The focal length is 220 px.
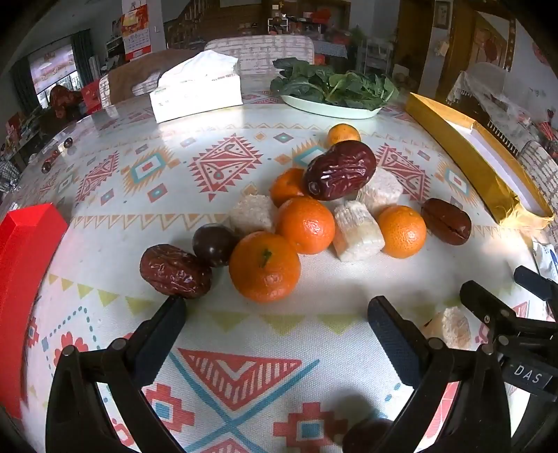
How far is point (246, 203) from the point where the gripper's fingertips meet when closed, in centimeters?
5.8

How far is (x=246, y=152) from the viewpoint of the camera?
0.20 m

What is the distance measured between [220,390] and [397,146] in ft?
0.96

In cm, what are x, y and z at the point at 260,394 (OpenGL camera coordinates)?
(-0.8, -7.9, -8.4)

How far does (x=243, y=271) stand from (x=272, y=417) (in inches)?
3.01

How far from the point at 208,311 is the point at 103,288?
0.283ft

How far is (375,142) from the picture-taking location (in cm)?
22.3

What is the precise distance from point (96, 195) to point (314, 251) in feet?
0.77

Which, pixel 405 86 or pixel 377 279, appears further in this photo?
pixel 405 86

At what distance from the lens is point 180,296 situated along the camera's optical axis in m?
0.10

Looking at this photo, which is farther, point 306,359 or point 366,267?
point 366,267

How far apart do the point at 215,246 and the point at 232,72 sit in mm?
290

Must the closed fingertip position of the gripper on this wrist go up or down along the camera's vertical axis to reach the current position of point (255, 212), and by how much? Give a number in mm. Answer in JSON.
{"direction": "up", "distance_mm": 48}

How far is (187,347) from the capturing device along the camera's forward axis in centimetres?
9.7

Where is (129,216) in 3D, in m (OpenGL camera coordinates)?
(-0.127, 0.016, -0.152)

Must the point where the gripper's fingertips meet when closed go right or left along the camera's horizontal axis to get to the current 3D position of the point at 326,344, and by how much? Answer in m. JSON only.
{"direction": "right", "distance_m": 0.026}

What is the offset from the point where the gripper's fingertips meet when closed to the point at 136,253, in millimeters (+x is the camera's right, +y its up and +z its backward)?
(-102, 21, -1)

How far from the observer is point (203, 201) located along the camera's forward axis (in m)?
0.16

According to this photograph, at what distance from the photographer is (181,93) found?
23.6cm

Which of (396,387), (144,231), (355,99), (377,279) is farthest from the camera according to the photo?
(355,99)

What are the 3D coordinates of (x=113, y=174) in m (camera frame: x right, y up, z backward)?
(-0.196, 0.073, -0.193)

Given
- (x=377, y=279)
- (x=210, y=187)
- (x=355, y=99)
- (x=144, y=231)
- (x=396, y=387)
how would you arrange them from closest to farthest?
(x=396, y=387) < (x=377, y=279) < (x=144, y=231) < (x=210, y=187) < (x=355, y=99)

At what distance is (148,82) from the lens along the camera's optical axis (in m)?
0.56

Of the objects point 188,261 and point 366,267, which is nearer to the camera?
point 188,261

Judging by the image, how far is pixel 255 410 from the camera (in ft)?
0.26

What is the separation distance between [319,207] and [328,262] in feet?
0.12

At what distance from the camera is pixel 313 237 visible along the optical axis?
11.0 cm
